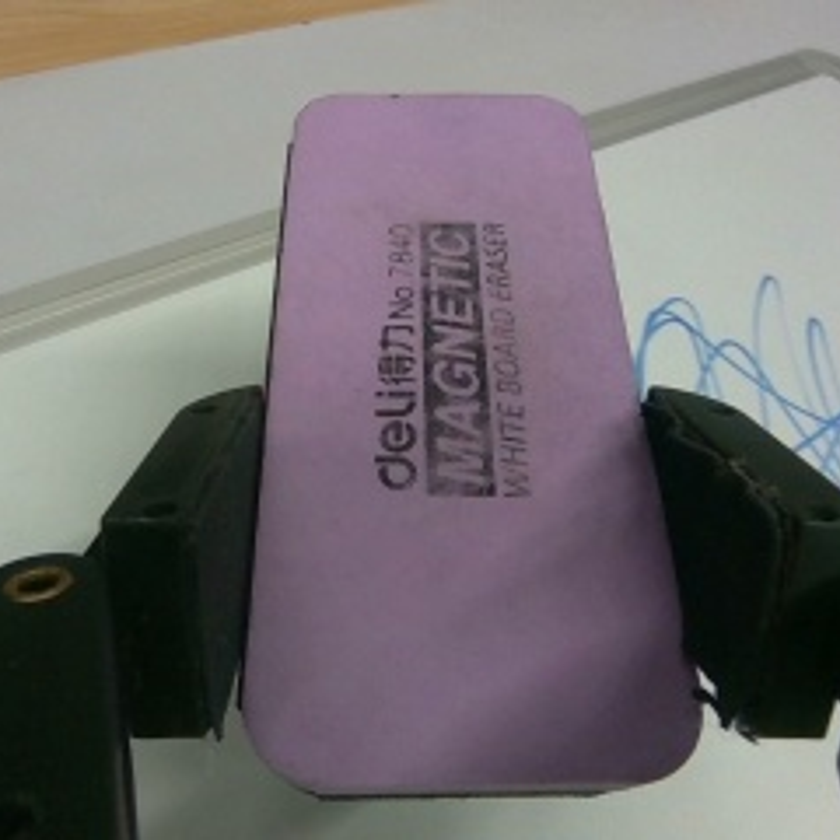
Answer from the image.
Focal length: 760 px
(1) To help a person at the camera spot the purple eraser, should I tell them it's right or left of the scribble?
Solution: left
(2) Going from the bottom of the image toward the top, which do you get to later: the scribble or the purple eraser?
Solution: the scribble
(3) Would a coin placed midway between the purple eraser and the scribble be on the right of the scribble in the photo?
Solution: no
(4) Which of the scribble or the purple eraser survives longer if the picture is cropped upward from its bottom?
Solution: the scribble
(5) Pulled directly away from the camera, would the purple eraser lead the way ahead of the scribble?
Solution: no
